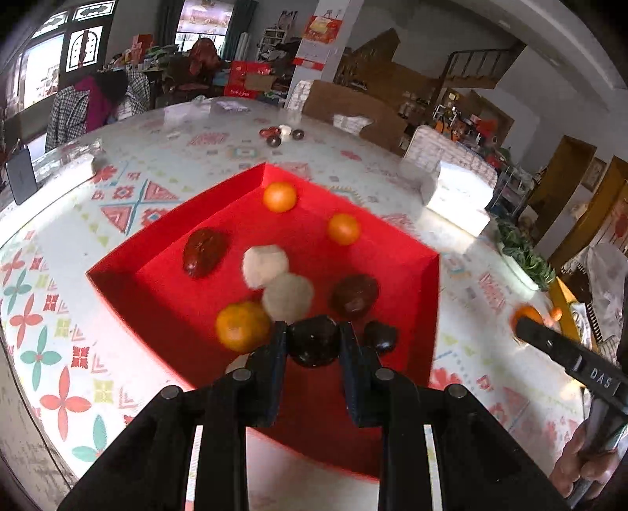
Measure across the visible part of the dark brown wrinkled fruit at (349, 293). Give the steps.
Physical size ≈ 3.4 cm
Edge pixels: (334, 286), (372, 305)
Size in pixels = sqrt((372 - 334)^2 + (305 - 286)^2) = 42 px
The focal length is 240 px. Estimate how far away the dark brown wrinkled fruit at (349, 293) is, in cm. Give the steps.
Distance = focal length * physical size / size in pixels = 240 * 3.4 / 42 = 19.4 cm
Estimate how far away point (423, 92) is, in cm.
286.5
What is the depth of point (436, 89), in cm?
226.0
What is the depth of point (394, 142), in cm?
81.4
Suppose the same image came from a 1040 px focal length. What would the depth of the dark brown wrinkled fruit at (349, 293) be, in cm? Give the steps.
Distance = focal length * physical size / size in pixels = 1040 * 3.4 / 42 = 84.2 cm
